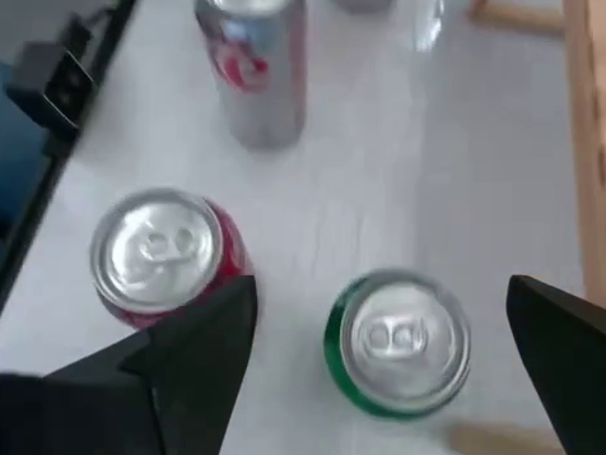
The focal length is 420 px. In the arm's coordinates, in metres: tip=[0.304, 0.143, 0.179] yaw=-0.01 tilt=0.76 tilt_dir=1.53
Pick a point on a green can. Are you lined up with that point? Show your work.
Green can: at (396, 343)
Going straight down, the gripper lands at: (369, 336)
Error right in the picture ≈ 0.011 m
Error up in the picture ≈ -0.003 m
Picture right, in the arm's axes = (cos(yaw), sin(yaw)) = (cos(-0.01), sin(-0.01)) = (1.000, -0.010)
Picture up, in the arm's axes = (-sin(yaw), cos(yaw)) = (0.010, 1.000)
Move = error right * picture right + error up * picture up = 0.011 * (1.000, -0.010) + (-0.003) * (0.010, 1.000) = (0.011, -0.003) m
Goal = tip + move = (0.304, 0.143) + (0.011, -0.003) = (0.315, 0.140) m
Length of the move = sqrt(0.011^2 + (-0.003)^2) = 0.011 m
Lined up (within 0.02 m)? 0.011 < 0.02, so yes
